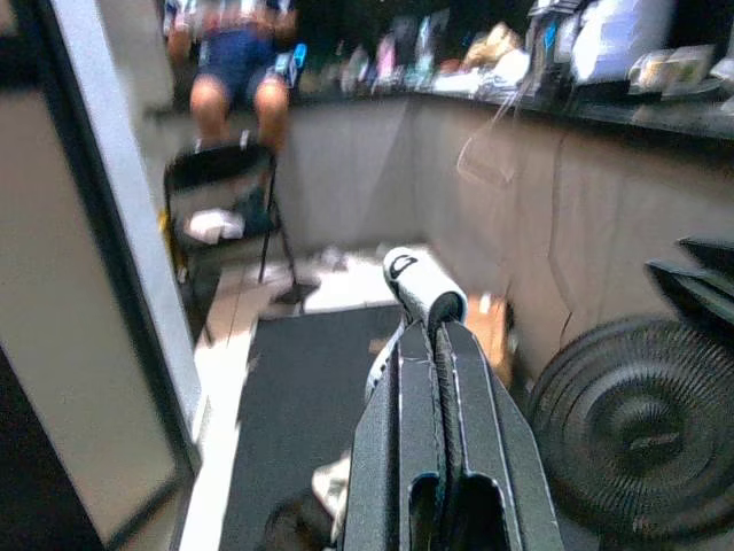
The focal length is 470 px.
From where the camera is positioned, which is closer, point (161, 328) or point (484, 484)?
point (484, 484)

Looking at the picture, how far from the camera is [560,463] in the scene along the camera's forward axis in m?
0.653

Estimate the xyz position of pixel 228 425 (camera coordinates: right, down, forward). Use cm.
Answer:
(-37.6, 39.8, 124.5)

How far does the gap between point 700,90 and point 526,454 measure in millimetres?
1408

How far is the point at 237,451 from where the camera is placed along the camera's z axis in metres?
1.165

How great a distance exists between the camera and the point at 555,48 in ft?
4.937

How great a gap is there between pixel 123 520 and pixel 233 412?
40.3cm

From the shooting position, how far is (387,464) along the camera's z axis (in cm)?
6.6

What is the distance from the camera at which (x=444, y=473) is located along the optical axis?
0.217 ft

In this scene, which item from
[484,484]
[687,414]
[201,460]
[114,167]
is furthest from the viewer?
[201,460]

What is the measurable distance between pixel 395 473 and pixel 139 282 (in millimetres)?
971

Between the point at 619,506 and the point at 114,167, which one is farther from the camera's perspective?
the point at 114,167

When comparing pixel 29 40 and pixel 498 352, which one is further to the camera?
pixel 498 352

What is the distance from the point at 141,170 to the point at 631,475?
42.06 inches

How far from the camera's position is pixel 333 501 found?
1.387 feet

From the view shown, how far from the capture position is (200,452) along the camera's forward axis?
3.699ft

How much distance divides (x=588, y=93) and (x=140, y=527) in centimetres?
136.0

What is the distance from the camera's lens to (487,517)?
0.065 m

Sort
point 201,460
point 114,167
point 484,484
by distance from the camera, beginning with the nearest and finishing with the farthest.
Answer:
point 484,484
point 114,167
point 201,460

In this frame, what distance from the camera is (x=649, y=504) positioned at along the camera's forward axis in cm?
65.8

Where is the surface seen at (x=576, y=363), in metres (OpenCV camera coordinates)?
(0.289, 0.123, 0.654)

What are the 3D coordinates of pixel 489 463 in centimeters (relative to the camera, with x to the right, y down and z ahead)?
(1.7, 2.7, 6.7)

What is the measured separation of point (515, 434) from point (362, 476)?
0.084 feet
